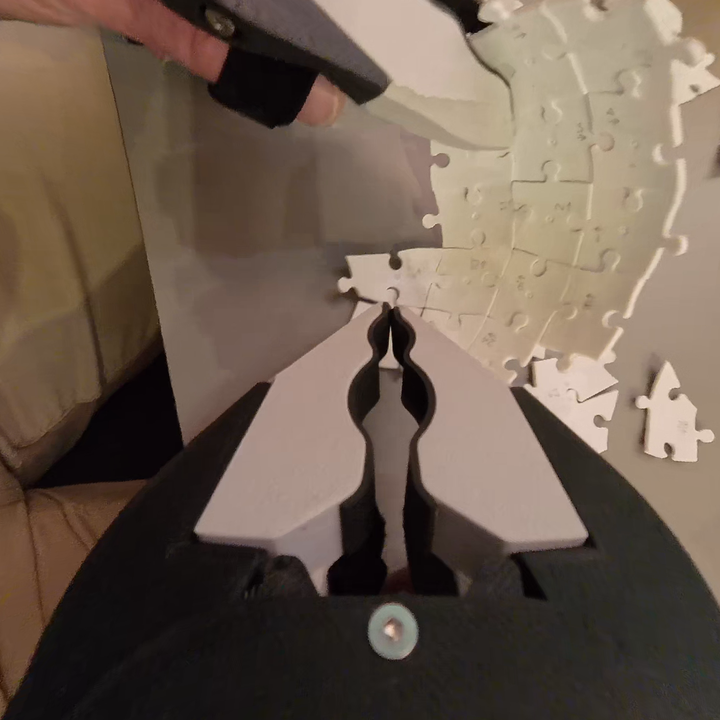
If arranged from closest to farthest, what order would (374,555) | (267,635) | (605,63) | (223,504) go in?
(267,635) < (223,504) < (605,63) < (374,555)

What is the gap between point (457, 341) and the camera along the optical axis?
6.34 inches

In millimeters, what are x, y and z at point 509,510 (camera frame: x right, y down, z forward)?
(25, 25, 67)

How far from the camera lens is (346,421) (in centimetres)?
8.6

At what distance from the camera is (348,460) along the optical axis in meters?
0.077

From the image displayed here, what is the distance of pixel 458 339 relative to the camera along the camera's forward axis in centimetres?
16.1

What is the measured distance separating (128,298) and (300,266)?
0.425ft

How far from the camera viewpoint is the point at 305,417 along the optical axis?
0.287 ft

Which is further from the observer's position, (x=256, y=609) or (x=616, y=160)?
(x=616, y=160)

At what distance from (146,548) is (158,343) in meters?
0.237

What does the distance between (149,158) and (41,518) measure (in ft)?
0.609

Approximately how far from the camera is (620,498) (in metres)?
0.068

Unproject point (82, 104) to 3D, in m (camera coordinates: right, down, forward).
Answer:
(-0.139, -0.130, 0.217)

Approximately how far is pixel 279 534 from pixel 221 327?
0.367 ft

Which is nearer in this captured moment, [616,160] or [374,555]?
[616,160]

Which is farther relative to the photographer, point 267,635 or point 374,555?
point 374,555

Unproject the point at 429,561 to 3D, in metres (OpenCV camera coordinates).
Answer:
(0.027, 0.076, 0.155)

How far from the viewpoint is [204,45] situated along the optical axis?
10.0cm

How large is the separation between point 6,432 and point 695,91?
0.396m

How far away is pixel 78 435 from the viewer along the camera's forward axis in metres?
0.276

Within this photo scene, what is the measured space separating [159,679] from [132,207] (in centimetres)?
23.8

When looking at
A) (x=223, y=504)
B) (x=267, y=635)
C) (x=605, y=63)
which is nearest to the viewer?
(x=267, y=635)

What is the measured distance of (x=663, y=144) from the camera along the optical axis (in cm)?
10.1
